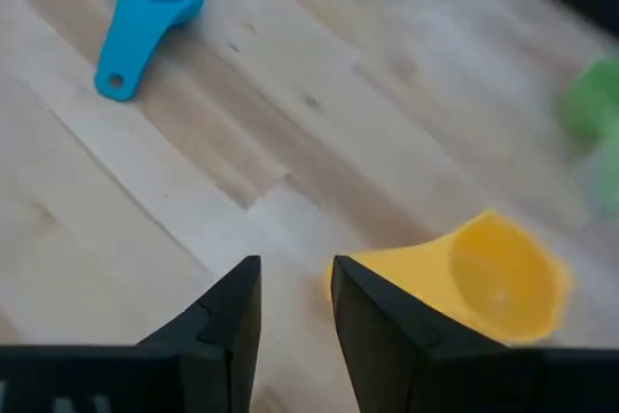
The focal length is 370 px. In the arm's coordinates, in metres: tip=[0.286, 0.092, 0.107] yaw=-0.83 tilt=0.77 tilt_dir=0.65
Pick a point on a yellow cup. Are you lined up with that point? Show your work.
Yellow cup: at (483, 274)
Going straight down, the gripper lands at: (264, 322)
Error right in the picture ≈ 0.135 m
Error up in the picture ≈ 0.029 m
Picture right, in the arm's axes = (cos(yaw), sin(yaw)) = (cos(-0.83), sin(-0.83)) = (0.675, -0.738)
Picture up, in the arm's axes = (-sin(yaw), cos(yaw)) = (0.738, 0.675)
Move = error right * picture right + error up * picture up = 0.135 * (0.675, -0.738) + 0.029 * (0.738, 0.675) = (0.113, -0.080) m
New position = tip + move = (0.286, 0.092) + (0.113, -0.080) = (0.399, 0.012) m
Length of the move = sqrt(0.113^2 + (-0.080)^2) = 0.138 m
Lined up (within 0.02 m)? 0.138 >= 0.02, so no
